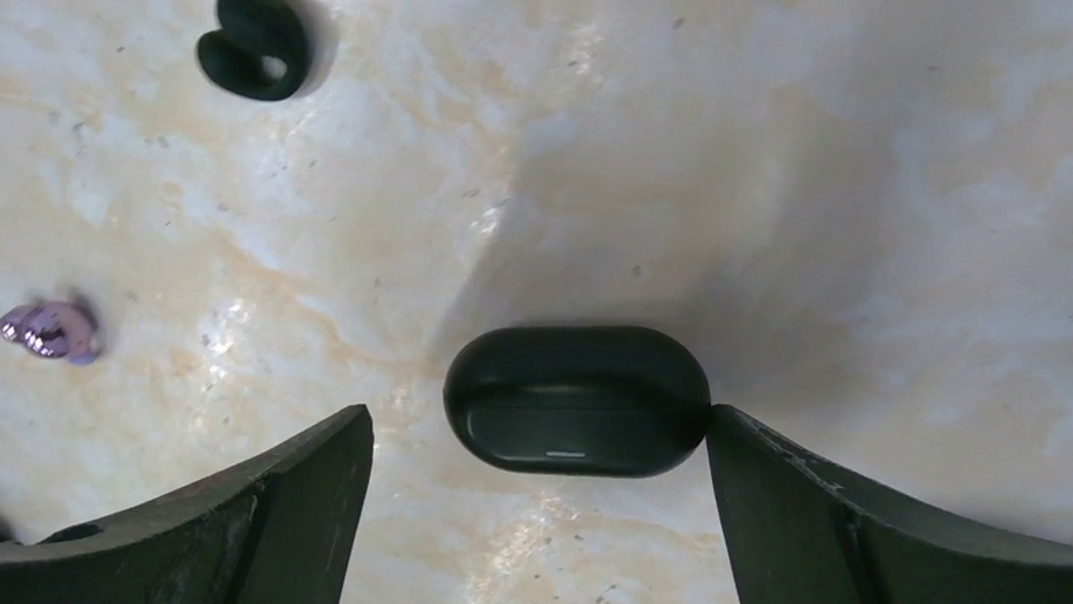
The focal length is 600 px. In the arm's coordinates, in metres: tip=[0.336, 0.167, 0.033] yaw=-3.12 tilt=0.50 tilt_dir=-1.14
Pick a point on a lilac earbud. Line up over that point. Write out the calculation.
Lilac earbud: pixel (50, 327)
Where the gripper would land: (539, 417)
Gap right in the picture: about -0.162 m
Gap up in the picture: about 0.005 m
Picture right, in the arm's axes = (cos(yaw), sin(yaw)) = (cos(-3.12), sin(-3.12)) = (-1.000, -0.022)
Picture up, in the arm's axes = (-sin(yaw), cos(yaw)) = (0.022, -1.000)
Move = gap right * picture right + gap up * picture up = -0.162 * (-1.000, -0.022) + 0.005 * (0.022, -1.000) = (0.162, -0.001) m
Target = tip + move = (0.336, 0.167) + (0.162, -0.001) = (0.498, 0.166) m
Length of the move = sqrt(0.162^2 + (-0.001)^2) = 0.162 m
Lined up already (within 0.02 m)? 0.162 >= 0.02, so no
